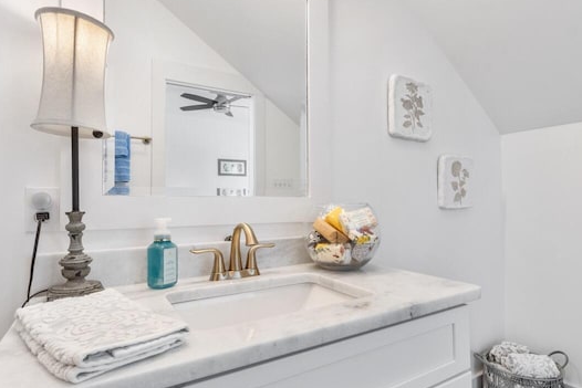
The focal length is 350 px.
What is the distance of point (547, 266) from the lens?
1728 millimetres

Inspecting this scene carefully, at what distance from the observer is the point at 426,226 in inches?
63.2

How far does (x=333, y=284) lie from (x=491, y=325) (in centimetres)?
135

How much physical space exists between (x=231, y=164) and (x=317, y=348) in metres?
0.68

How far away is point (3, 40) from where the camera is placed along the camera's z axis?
0.87 m

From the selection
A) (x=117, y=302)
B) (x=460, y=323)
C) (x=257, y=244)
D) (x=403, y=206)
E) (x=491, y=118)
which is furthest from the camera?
(x=491, y=118)

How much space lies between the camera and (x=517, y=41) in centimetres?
148

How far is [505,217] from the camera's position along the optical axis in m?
1.91

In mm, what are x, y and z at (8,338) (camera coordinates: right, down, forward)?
(-467, 241, 620)

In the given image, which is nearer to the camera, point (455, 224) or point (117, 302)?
point (117, 302)

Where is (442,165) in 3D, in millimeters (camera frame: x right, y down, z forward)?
(722, -137, 1643)

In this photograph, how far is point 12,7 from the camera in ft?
2.88

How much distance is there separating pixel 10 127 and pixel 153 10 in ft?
1.59

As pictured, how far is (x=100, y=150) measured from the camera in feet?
3.12

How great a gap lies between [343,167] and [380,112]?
31cm

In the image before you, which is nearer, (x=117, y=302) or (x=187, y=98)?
(x=117, y=302)

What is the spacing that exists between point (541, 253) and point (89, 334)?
2.00 metres

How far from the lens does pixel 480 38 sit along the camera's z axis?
1.56 meters

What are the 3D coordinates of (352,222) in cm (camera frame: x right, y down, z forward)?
(19, 9, 107)

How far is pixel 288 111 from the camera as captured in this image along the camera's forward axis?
1273 mm

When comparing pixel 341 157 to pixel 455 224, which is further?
pixel 455 224

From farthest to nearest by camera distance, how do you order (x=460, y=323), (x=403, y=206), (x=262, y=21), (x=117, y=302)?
(x=403, y=206)
(x=262, y=21)
(x=460, y=323)
(x=117, y=302)

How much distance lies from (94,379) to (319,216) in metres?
0.77
